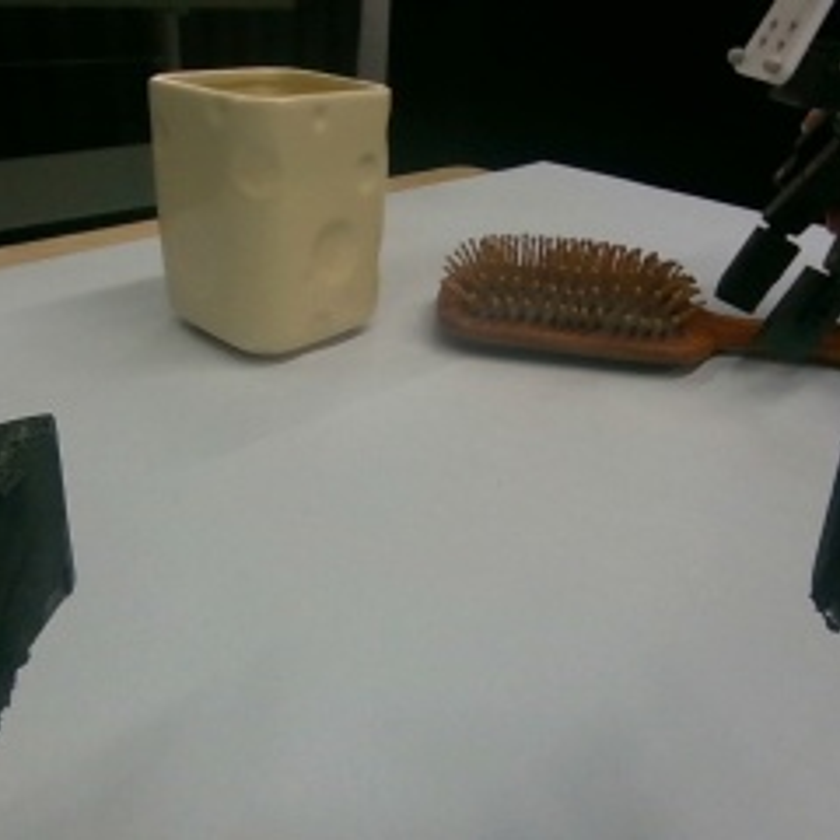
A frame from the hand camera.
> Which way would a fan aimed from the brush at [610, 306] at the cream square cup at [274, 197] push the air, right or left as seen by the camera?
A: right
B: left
B
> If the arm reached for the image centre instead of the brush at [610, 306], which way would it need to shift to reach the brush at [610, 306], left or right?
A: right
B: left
A
